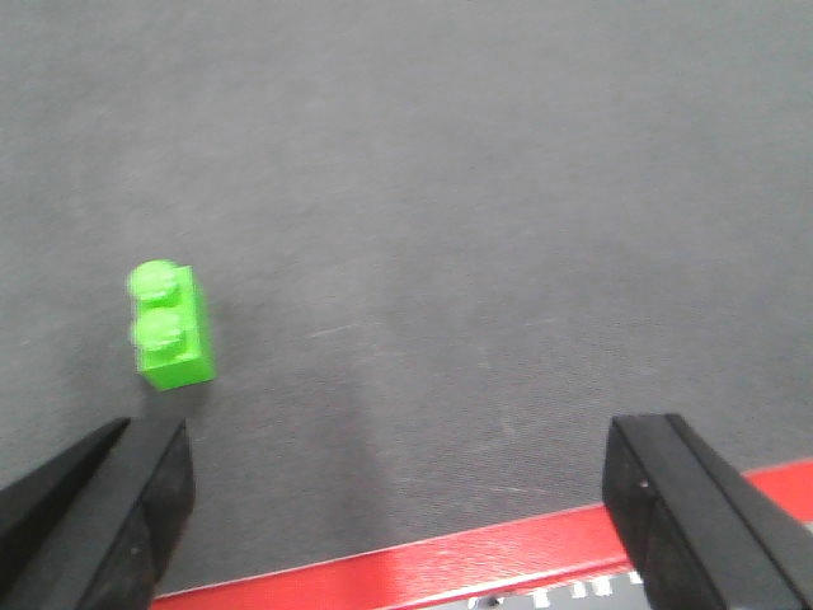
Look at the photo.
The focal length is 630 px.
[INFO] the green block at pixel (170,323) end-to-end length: 77 mm
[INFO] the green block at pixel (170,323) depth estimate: 347 mm
